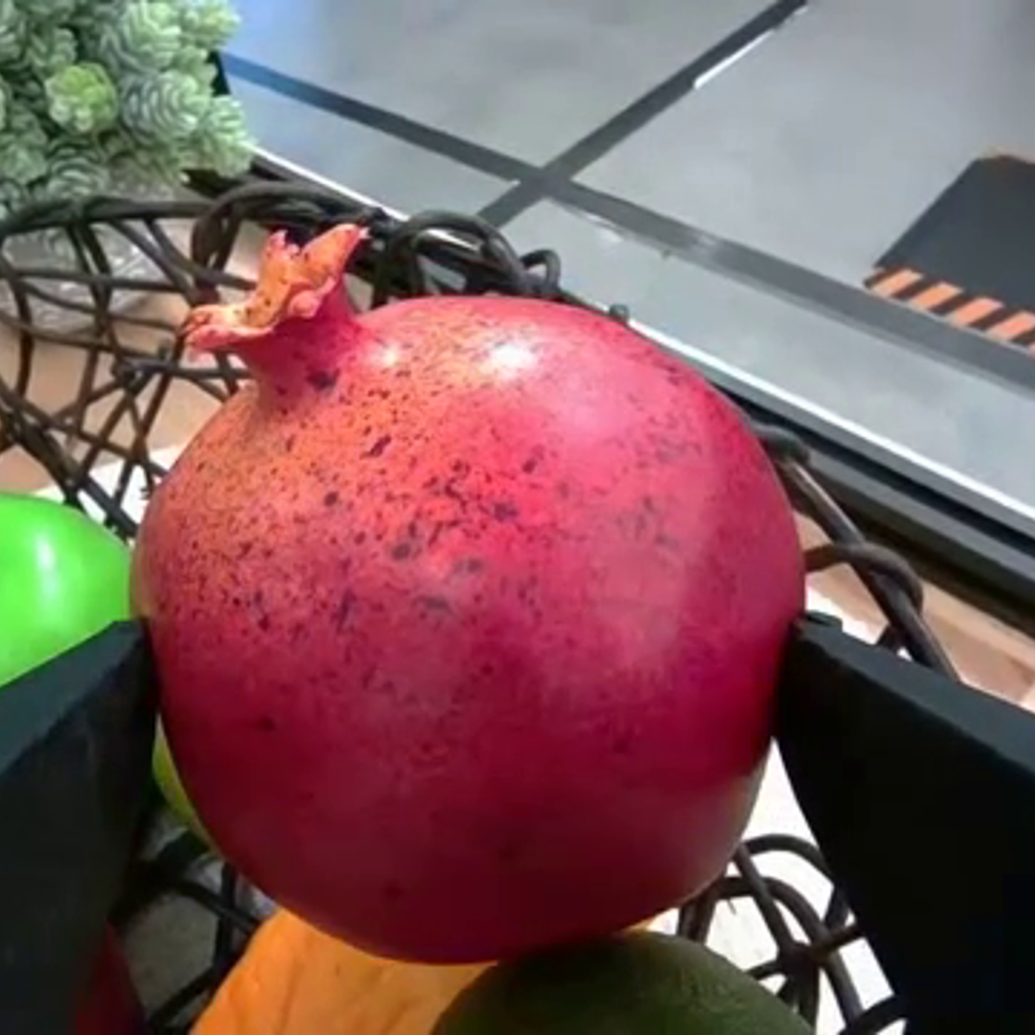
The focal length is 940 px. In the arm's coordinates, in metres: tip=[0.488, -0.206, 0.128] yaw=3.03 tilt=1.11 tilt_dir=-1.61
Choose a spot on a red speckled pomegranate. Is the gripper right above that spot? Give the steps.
Red speckled pomegranate: at (464, 547)
Going straight down, the gripper lands at: (489, 671)
Offset right in the picture ≈ 0.000 m
Offset up in the picture ≈ -0.006 m, ignoring height (the point only appears above the landing spot because of the viewpoint)
Picture right, in the arm's axes = (cos(yaw), sin(yaw)) = (cos(3.03), sin(3.03)) = (-0.994, 0.111)
Picture up, in the arm's axes = (-sin(yaw), cos(yaw)) = (-0.111, -0.994)
Move = offset right * picture right + offset up * picture up = 0.000 * (-0.994, 0.111) + (-0.006) * (-0.111, -0.994) = (0.001, 0.006) m
New position = tip + move = (0.488, -0.206) + (0.001, 0.006) = (0.489, -0.200) m
Length of the move = sqrt(0.001^2 + 0.006^2) = 0.006 m
Lined up (within 0.02 m)? 0.006 < 0.02, so yes
